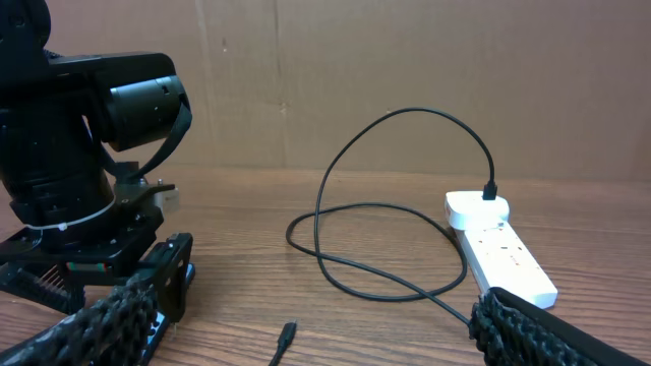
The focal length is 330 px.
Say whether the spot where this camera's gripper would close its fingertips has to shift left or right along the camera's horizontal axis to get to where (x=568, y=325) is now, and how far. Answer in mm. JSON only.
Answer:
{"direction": "right", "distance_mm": 52}

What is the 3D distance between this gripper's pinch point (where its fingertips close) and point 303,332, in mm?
231

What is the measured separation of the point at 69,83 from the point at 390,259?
0.34m

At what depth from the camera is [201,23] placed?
1.867ft

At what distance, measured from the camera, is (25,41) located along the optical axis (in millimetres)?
182

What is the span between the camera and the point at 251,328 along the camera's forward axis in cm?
30.6

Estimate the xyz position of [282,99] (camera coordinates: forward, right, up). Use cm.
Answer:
(60.0, -7.3, 15.0)

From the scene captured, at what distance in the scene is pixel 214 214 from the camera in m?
0.50

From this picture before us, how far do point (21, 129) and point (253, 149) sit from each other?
45.3 cm

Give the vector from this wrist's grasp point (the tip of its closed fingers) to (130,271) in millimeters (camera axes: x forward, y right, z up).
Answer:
(150, -143, -33)

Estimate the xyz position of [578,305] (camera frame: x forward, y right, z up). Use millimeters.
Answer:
(319, 249, -121)

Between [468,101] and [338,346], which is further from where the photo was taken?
[468,101]

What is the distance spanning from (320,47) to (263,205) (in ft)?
0.92

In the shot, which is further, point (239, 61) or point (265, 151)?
point (265, 151)

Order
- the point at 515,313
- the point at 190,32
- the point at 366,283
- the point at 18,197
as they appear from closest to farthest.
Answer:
the point at 515,313
the point at 18,197
the point at 366,283
the point at 190,32

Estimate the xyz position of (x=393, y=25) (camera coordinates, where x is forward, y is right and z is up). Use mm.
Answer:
(524, 112, 249)

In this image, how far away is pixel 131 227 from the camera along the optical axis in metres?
0.26

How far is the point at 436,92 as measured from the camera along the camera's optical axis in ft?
1.81

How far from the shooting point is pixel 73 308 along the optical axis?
0.970 feet

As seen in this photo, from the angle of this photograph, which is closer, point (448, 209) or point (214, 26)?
point (448, 209)

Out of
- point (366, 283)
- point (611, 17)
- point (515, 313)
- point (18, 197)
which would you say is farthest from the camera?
point (611, 17)

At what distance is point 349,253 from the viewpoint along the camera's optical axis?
0.40 metres

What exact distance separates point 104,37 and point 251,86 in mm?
291

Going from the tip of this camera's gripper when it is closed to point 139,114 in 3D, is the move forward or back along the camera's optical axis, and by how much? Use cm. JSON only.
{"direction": "forward", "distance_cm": 14.0}

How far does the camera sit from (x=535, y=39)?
49.9 cm

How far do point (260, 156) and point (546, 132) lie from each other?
0.51 m

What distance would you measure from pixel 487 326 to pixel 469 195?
341 mm
